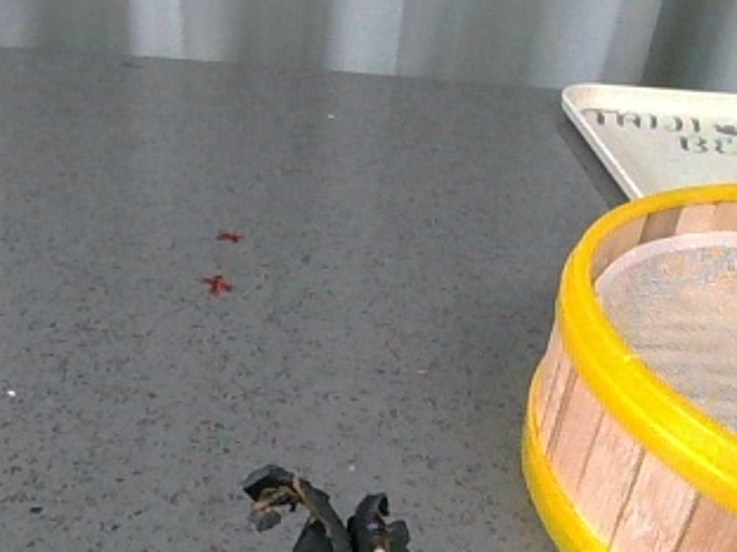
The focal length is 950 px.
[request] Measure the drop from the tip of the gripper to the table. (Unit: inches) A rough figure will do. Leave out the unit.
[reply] 5
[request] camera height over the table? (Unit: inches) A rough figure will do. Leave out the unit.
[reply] 7
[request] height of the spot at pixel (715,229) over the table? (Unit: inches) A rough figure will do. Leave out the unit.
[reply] 2
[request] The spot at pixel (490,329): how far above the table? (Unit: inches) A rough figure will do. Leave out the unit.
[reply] 0
